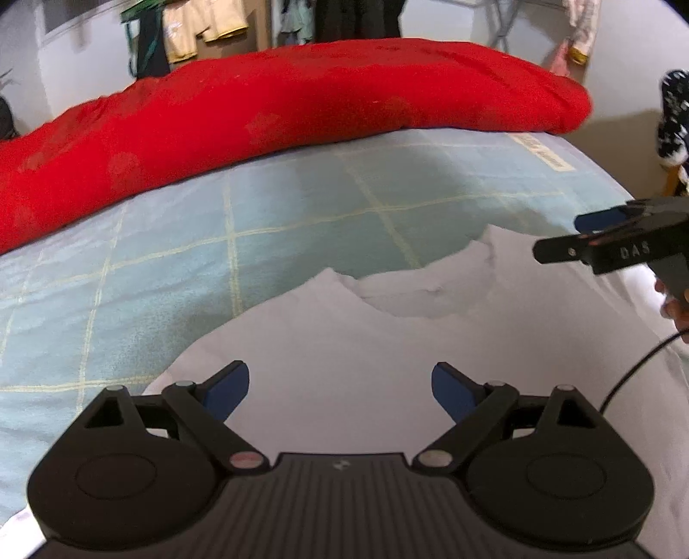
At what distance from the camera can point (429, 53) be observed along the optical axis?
0.490m

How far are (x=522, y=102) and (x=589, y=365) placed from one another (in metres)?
0.543

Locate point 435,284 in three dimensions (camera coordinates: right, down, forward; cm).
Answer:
(7.5, -0.4, 25.4)

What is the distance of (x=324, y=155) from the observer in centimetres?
40.5

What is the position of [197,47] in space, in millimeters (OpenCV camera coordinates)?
(-649, -1088, 1017)

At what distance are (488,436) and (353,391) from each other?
0.135 metres

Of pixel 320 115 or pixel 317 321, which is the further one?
pixel 320 115

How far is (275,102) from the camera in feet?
1.210

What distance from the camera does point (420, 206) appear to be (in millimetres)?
329

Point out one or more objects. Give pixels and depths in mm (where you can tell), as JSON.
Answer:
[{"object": "cable", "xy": [633, 369]}, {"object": "white T-shirt", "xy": [344, 344], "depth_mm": 220}]

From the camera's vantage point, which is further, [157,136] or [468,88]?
[468,88]

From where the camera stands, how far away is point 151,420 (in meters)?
0.080

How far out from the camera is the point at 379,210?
32.4 cm

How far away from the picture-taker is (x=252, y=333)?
224 millimetres

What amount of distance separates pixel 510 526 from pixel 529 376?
19.1cm

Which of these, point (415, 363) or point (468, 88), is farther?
point (468, 88)

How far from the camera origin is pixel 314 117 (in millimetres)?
396

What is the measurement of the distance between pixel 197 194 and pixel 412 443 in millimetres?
358
